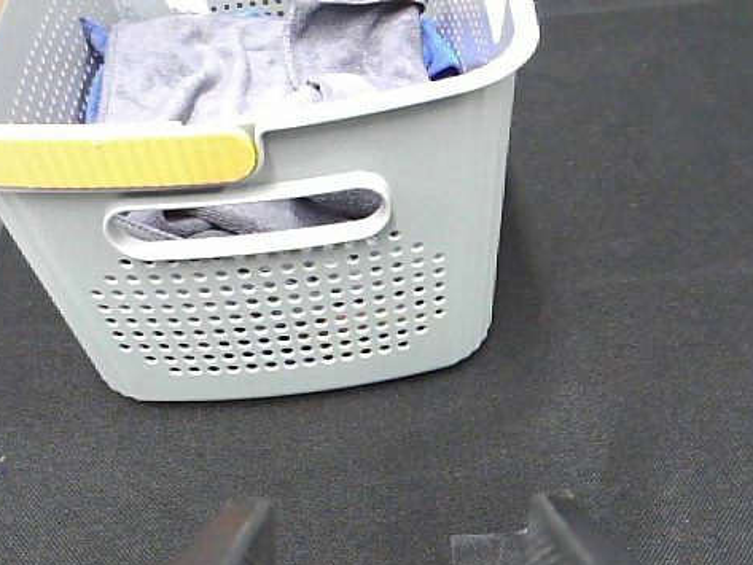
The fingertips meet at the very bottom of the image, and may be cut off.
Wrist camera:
Q: to point at the yellow grip near x=97, y=156 how must the gripper move in left right and up down
Answer in cm. Return JSON. Use signs: + is right and down.
A: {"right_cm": -11.0, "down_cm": -3.3}
Q: Give the horizontal offset in the image from the fingertips to the grey perforated laundry basket near x=288, y=304. Answer in cm. Return JSON. Count right as positive.
A: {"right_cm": -4.8}
Q: How much more must the gripper move forward for its fingers to be level with the grey perforated laundry basket near x=288, y=304 in cm? Return JSON.
A: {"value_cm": 26.4}
